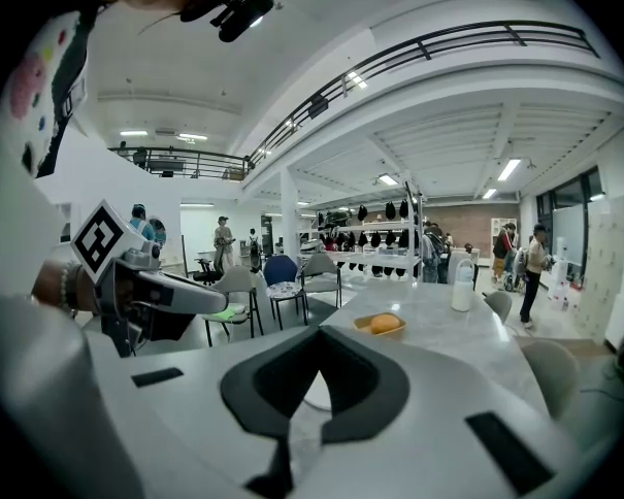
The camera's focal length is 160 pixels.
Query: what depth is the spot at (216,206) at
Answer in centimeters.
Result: Approximately 459.6 cm
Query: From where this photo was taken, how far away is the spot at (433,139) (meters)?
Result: Approximately 1.800 m
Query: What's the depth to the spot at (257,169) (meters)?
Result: Approximately 3.376 m
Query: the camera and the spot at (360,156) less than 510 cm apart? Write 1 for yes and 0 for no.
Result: 1
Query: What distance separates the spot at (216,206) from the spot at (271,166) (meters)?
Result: Approximately 2.817 m
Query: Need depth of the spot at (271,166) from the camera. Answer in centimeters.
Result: Approximately 299.3 cm
